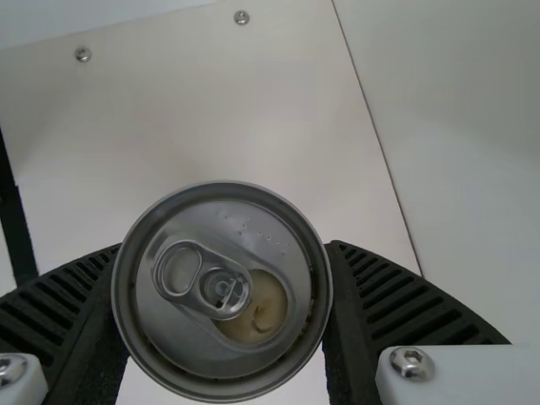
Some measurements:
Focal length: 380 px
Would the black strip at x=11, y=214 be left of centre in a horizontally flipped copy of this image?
no

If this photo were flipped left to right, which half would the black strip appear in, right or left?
right

